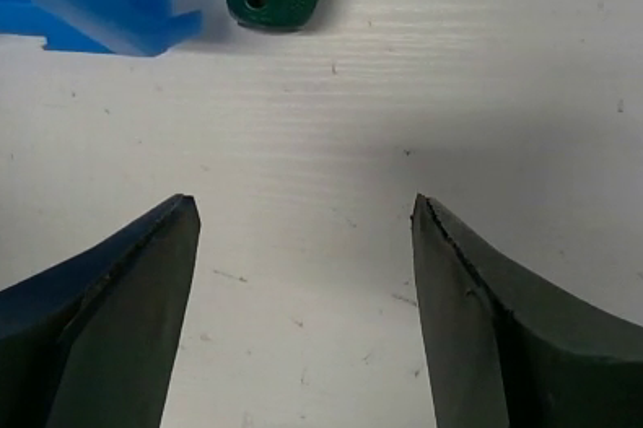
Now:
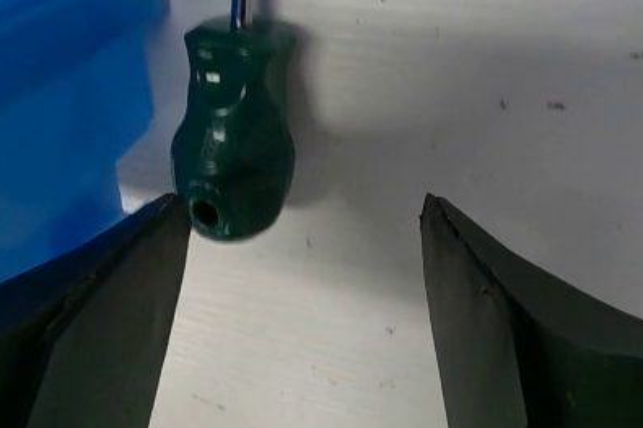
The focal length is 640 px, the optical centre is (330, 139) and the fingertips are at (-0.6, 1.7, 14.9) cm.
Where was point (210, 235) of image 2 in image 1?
[255, 22]
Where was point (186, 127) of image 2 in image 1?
out of view
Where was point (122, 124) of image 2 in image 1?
out of view
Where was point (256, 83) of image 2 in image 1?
out of view
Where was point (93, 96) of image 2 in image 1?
out of view
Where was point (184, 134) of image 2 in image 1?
out of view
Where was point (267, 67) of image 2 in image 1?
out of view
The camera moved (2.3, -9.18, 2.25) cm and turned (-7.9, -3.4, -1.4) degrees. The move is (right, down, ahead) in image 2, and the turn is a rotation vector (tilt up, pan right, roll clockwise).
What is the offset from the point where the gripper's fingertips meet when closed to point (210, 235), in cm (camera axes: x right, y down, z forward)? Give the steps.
In image 1: (255, 22)
Lens distortion: small
With the camera's turn undone = (255, 22) rotated by (7.9, 3.4, 1.4) degrees = (295, -73)
Parallax in y = -73 - 235 = -308 px
Pixels from centre = -73 - 139 = -212 px
Depth = (focal length * move down - pixels from centre * move ahead) / parallax = (640 * (-9.18) - (-212) * 2.25) / (-308) = (-5875.2 - (-477)) / (-308) = -5398.2 / (-308) = 17.5 cm
Right of the camera = (x - centre x) * depth / focal length = (210 - 330) * 17.5 / 640 = -3.3 cm
Down from the camera = (y - centre y) * depth / focal length = (235 - 139) * 17.5 / 640 = 2.6 cm
From the fingertips = (right, down, depth) - fingertips = (-3.3, 2.6, 17.5) - (-0.6, 1.7, 14.9) = (-2.7, 0.9, 2.6) cm
Between the fingers? no
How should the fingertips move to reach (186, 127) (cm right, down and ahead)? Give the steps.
In image 1: out of view, so can't triangulate
Depth by eye ~ 16.7 cm
Right of the camera = (x - centre x) * depth / focal length = (186 - 330) * 16.7 / 640 = -3.8 cm
Down from the camera = (y - centre y) * depth / focal length = (127 - 139) * 16.7 / 640 = -0.3 cm
From the fingertips = (right, down, depth) - fingertips = (-3.8, -0.3, 16.7) - (-0.6, 1.7, 14.9) = (-3.2, -2.0, 1.8) cm
Between the fingers? no
